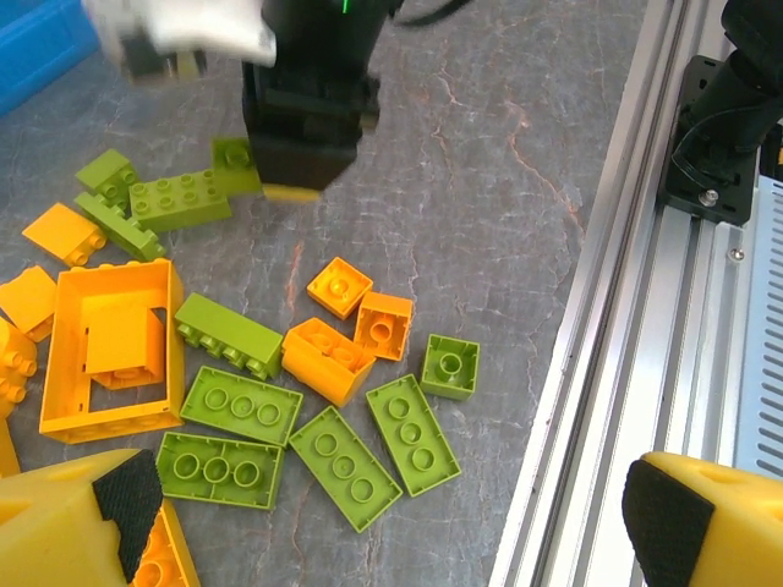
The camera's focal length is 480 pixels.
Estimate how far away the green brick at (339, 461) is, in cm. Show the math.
Actual span ≈ 6.5 cm
Edges: (308, 422), (381, 514)
Span in pixels = sqrt((381 - 308)^2 + (514 - 422)^2) = 117 px
Distance = focal length * actual span / span in pixels = 480 * 6.5 / 117 = 26.7 cm
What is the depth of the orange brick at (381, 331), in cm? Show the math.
Actual span ≈ 4.0 cm
Edges: (376, 356), (389, 295)
Span in pixels = sqrt((389 - 376)^2 + (356 - 295)^2) = 62 px
Distance = focal length * actual span / span in pixels = 480 * 4.0 / 62 = 31.0 cm
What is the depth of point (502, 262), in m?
0.352
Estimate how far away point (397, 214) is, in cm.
36.5
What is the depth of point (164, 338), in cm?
29.9
